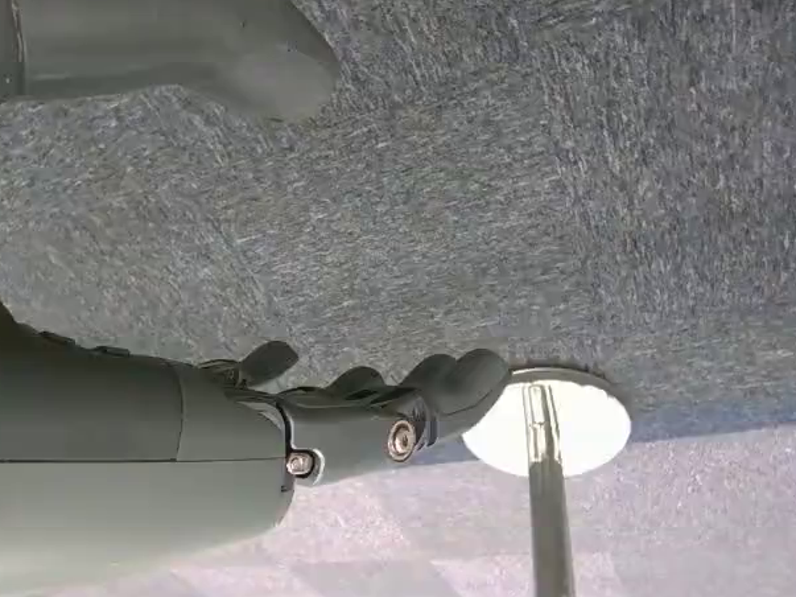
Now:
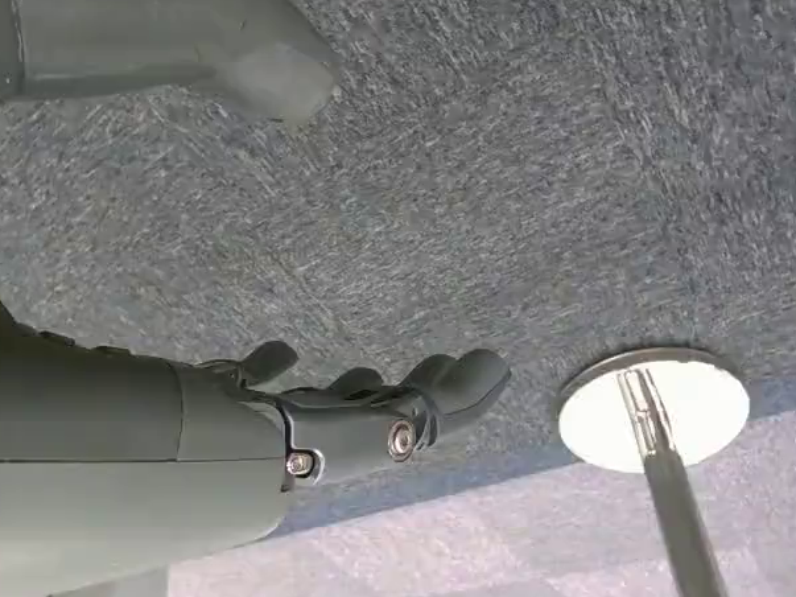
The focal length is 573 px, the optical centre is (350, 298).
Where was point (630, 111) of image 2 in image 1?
[569, 151]
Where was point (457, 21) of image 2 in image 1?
[425, 35]
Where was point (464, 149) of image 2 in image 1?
[413, 156]
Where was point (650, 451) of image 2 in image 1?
[537, 459]
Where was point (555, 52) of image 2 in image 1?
[510, 83]
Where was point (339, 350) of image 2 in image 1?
[266, 324]
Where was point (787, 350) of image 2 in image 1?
[670, 387]
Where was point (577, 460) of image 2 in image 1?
[473, 458]
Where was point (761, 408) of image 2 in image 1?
[640, 434]
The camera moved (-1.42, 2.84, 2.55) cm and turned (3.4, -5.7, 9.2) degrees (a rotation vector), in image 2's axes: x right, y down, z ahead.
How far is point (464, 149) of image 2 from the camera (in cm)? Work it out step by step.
In image 1: (413, 156)
Lens distortion: small
Without the rotation = (413, 156) rotated by (-3.4, 5.7, -9.2) degrees = (449, 177)
Disparity in y = 177 - 149 = 28 px
Pixels from centre = 177 - 298 = -121 px
Depth = (focal length · move down - pixels from centre · move ahead) / disparity = (573 · 2.84 - (-121) · 2.55) / 28 = (1627.32 - (-308.55)) / 28 = 1935.87 / 28 = 69.1 cm
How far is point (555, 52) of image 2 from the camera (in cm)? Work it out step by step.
In image 1: (510, 83)
Lens distortion: small
Without the rotation = (510, 83) rotated by (-3.4, 5.7, -9.2) degrees = (534, 88)
Disparity in y = 88 - 52 = 36 px
Pixels from centre = 88 - 298 = -210 px
Depth = (focal length · move down - pixels from centre · move ahead) / disparity = (573 · 2.84 - (-210) · 2.55) / 36 = (1627.32 - (-535.5)) / 36 = 2162.82 / 36 = 60.1 cm
